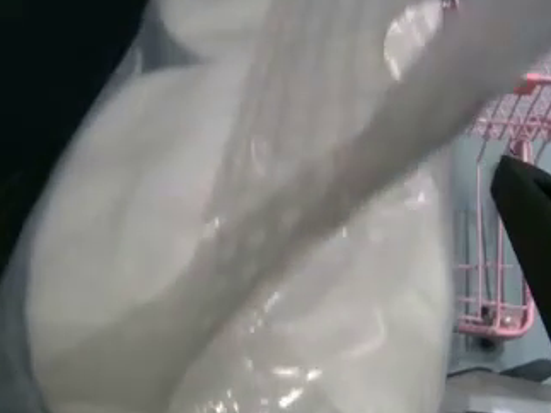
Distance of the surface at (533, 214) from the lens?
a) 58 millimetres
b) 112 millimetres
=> b) 112 millimetres
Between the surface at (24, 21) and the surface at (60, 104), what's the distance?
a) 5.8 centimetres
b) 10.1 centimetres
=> b) 10.1 centimetres
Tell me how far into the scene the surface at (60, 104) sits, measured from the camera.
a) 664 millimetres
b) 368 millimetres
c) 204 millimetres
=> b) 368 millimetres
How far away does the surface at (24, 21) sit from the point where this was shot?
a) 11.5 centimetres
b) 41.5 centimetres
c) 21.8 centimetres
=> b) 41.5 centimetres
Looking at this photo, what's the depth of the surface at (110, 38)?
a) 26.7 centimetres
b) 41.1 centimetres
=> b) 41.1 centimetres
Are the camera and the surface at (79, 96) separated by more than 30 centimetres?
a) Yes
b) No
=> a) Yes
